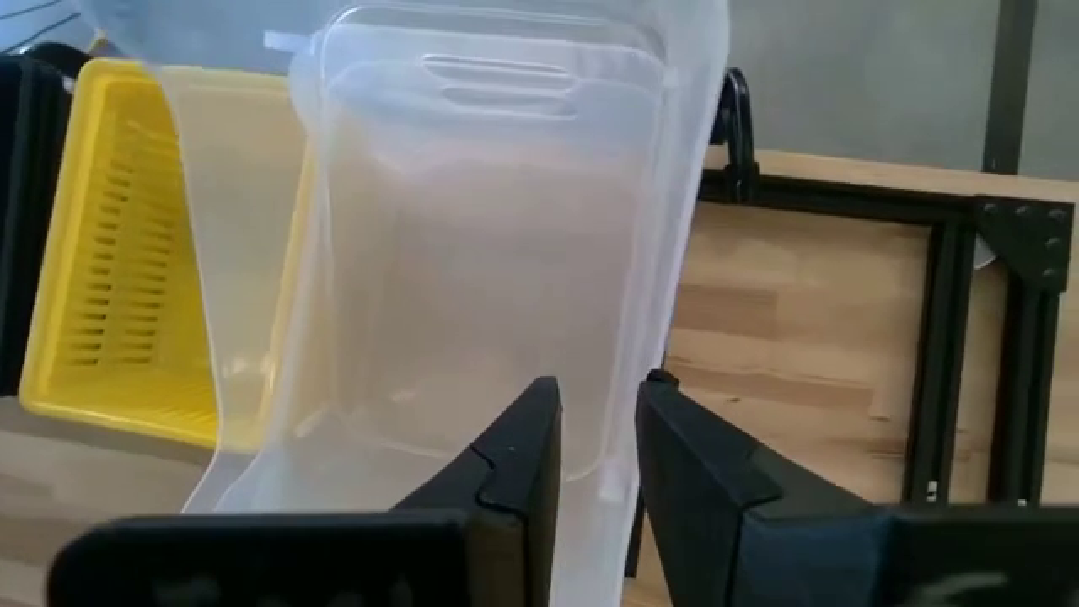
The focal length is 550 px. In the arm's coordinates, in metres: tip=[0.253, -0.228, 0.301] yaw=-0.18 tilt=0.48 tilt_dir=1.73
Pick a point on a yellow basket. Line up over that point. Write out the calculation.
Yellow basket: at (118, 376)
Where the gripper would land: (634, 367)
Gap right in the picture ≈ -0.246 m
Gap up in the picture ≈ -0.001 m
Picture right, in the arm's axes = (cos(yaw), sin(yaw)) = (cos(-0.18), sin(-0.18)) = (0.984, -0.179)
Picture up, in the arm's axes = (-sin(yaw), cos(yaw)) = (0.179, 0.984)
Move = gap right × picture right + gap up × picture up = -0.246 × (0.984, -0.179) + (-0.001) × (0.179, 0.984) = (-0.242, 0.043) m
Target = tip + move = (0.253, -0.228) + (-0.242, 0.043) = (0.011, -0.185) m
Distance to move = √((-0.242)² + 0.043²) = 0.246 m
Lined up to begin with (within 0.02 m)? 0.246 ≥ 0.02, so no
